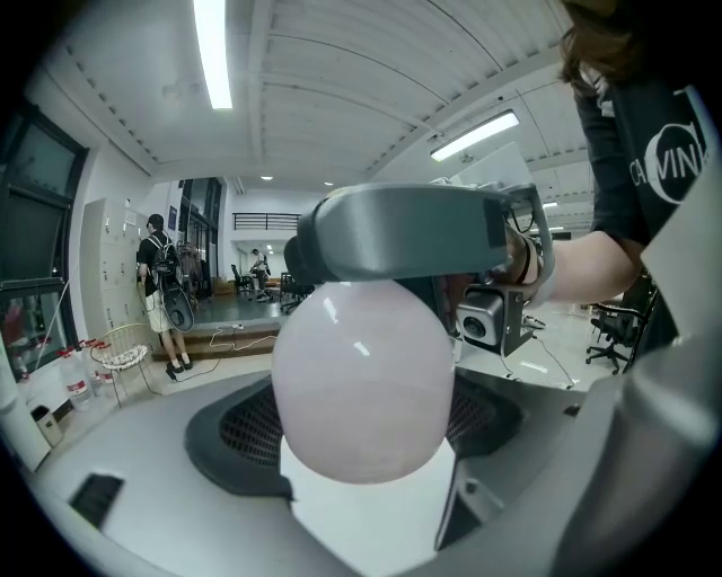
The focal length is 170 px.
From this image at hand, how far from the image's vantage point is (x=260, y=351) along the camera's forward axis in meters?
1.871

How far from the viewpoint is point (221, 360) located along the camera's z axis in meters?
1.613

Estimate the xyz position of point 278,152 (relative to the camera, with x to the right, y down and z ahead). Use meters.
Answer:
(-1.298, -2.106, 2.093)

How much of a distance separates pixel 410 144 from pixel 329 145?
1.177m

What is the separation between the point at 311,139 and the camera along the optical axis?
1917mm

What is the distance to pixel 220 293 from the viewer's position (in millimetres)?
4965

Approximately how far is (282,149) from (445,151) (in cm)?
231.3

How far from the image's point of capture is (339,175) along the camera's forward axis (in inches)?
112.13

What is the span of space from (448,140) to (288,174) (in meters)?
2.509

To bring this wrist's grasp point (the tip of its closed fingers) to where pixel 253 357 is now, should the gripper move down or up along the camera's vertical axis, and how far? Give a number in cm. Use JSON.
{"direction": "down", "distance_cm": 81.0}

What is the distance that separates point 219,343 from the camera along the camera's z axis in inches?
72.28

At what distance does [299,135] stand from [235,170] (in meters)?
1.195

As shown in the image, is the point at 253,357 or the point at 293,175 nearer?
the point at 253,357

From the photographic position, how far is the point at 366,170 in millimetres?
2869

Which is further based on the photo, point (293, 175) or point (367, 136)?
point (293, 175)

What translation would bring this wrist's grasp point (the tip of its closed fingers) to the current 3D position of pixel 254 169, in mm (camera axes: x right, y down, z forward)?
(-1727, -1949, 2040)

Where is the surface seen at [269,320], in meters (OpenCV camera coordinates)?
(-1.475, 0.544, 2.505)

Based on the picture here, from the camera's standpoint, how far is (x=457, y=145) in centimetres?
151.8

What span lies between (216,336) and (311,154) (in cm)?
311.4

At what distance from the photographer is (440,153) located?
1.735m

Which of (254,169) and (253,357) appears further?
(254,169)

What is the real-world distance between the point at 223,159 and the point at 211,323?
2.641 m

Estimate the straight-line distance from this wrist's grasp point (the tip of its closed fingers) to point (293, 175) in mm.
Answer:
3292

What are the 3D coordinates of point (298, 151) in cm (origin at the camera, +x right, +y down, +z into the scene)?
(-98.0, -212.4, 215.5)
